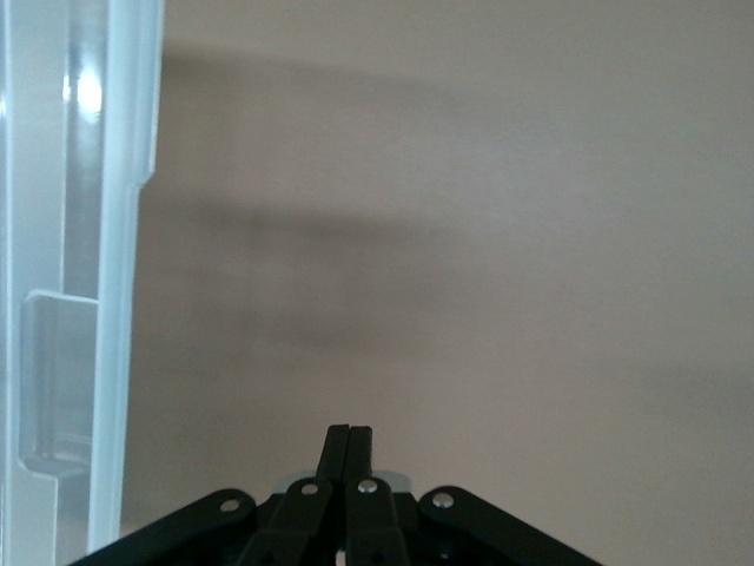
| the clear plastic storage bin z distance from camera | 17.9cm |
